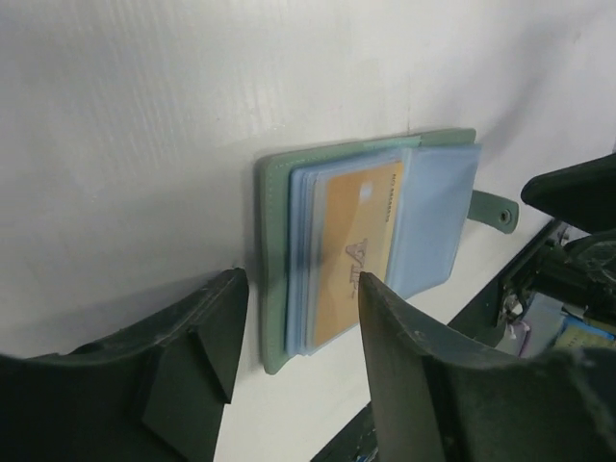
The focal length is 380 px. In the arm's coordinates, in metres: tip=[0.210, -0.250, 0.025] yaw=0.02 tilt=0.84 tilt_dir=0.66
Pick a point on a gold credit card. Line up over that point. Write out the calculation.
Gold credit card: at (362, 197)
Going straight down, the gripper lands at: (281, 263)
Error right in the picture: about 0.042 m
Error up in the picture: about 0.021 m
Picture right, in the arm's axes = (cos(yaw), sin(yaw)) = (cos(0.02), sin(0.02)) = (1.000, 0.020)
Picture up, in the arm's axes = (-sin(yaw), cos(yaw)) = (-0.020, 1.000)
Move = error right * picture right + error up * picture up = 0.042 * (1.000, 0.020) + 0.021 * (-0.020, 1.000) = (0.042, 0.022) m
New position = tip + move = (0.210, -0.250) + (0.042, 0.022) = (0.252, -0.228) m
Distance to move = sqrt(0.042^2 + 0.022^2) = 0.047 m
Lined up before the move (within 0.02 m)? 0.047 >= 0.02, so no
